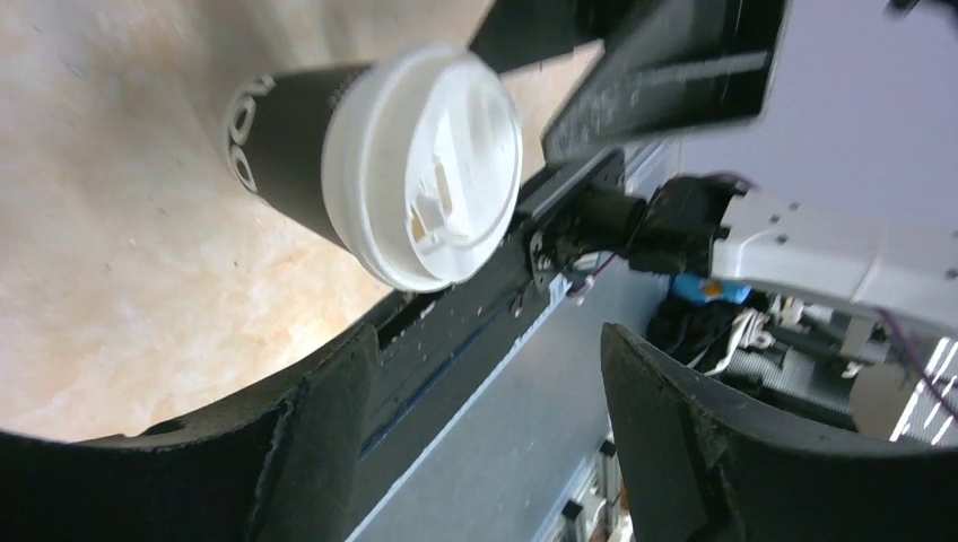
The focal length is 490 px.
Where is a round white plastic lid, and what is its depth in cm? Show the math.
Pixel: (424, 136)
Opposite edges: (422, 47), (422, 290)
Size in pixels = 290 − 47 = 243 px
Real size ≈ 8.3 cm
Distance = focal length × real size / size in pixels = 490 × 8.3 / 243 = 16.7 cm
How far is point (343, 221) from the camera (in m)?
0.159
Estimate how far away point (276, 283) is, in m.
0.263
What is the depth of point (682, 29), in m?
0.162
